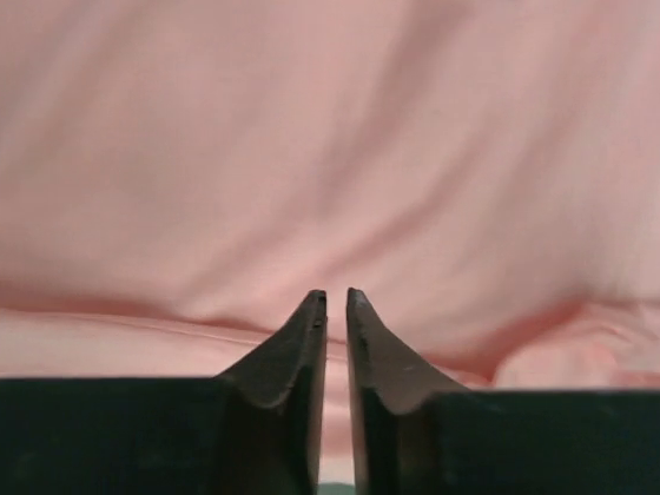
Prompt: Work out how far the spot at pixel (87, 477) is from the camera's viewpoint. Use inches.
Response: 1.2 inches.

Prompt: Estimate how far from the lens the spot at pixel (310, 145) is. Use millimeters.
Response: 215 millimeters.

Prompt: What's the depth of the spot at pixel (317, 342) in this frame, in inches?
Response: 4.0 inches.

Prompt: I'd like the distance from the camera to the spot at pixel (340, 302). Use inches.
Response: 9.7 inches.

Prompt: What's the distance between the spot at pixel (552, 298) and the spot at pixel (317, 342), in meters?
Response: 0.232 meters.

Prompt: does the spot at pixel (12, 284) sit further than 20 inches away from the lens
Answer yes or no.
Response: No.

